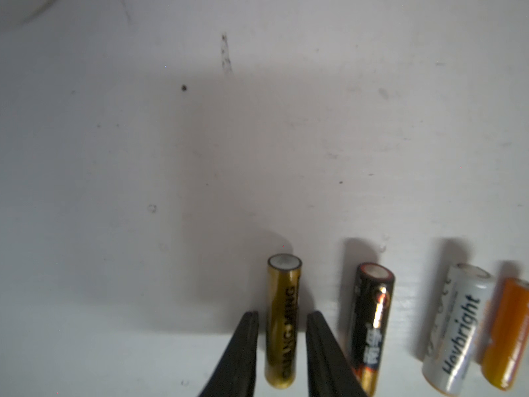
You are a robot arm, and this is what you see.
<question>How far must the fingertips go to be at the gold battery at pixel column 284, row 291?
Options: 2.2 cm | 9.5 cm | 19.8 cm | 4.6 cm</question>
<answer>2.2 cm</answer>
